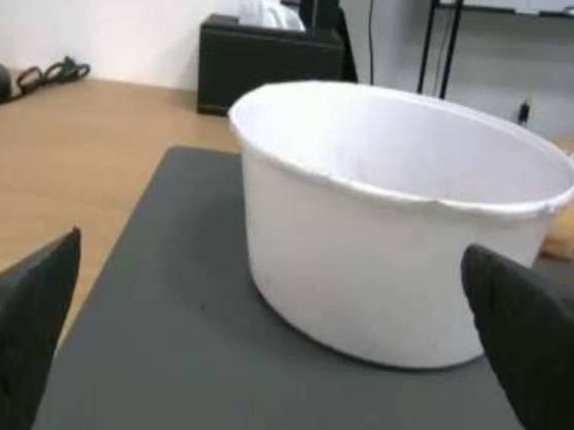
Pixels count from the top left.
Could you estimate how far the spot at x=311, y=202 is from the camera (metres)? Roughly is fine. 0.29 metres
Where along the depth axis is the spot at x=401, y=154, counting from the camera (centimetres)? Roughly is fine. 46 centimetres
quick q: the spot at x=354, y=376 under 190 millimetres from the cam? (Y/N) N
